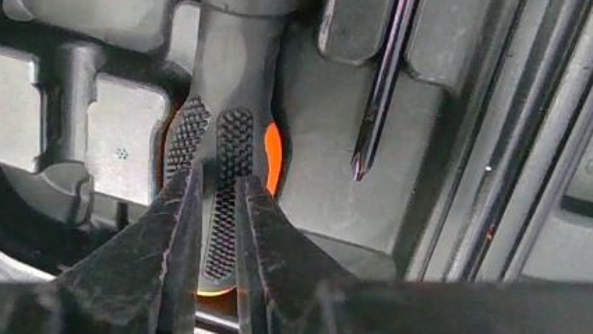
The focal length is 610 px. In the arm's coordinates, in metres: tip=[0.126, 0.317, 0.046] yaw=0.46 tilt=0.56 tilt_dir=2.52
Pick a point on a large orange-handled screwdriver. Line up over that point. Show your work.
Large orange-handled screwdriver: at (223, 134)
Going straight down, the gripper lands at: (220, 179)
Gap right in the image ≈ 0.000 m
Gap up in the image ≈ 0.011 m
Image right, in the arm's axes = (cos(yaw), sin(yaw)) = (cos(0.46), sin(0.46)) = (0.896, 0.444)
Image up, in the arm's axes = (-sin(yaw), cos(yaw)) = (-0.444, 0.896)
Move = gap right × image right + gap up × image up = 0.000 × (0.896, 0.444) + 0.011 × (-0.444, 0.896) = (-0.005, 0.010) m
New position = tip + move = (0.126, 0.317) + (-0.005, 0.010) = (0.121, 0.327) m
Distance to move = √((-0.005)² + 0.010²) = 0.011 m
Lined up to begin with (within 0.02 m)? 0.011 < 0.02, so yes
